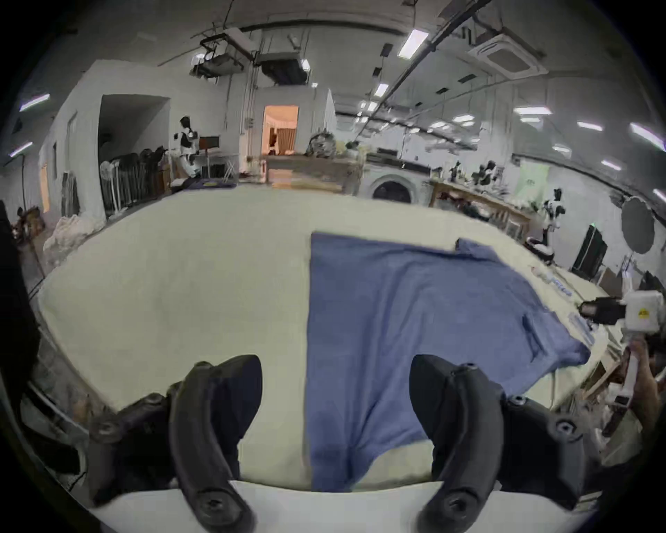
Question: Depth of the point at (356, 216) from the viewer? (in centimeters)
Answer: 72.2 centimeters.

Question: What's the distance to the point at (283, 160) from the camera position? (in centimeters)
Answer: 153.5 centimeters.

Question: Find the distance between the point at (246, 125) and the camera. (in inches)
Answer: 186.6 inches.

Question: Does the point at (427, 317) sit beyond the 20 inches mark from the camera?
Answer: No.

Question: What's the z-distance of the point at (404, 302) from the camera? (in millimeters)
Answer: 330 millimeters.

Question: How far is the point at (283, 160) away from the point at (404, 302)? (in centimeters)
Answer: 165.7 centimeters.

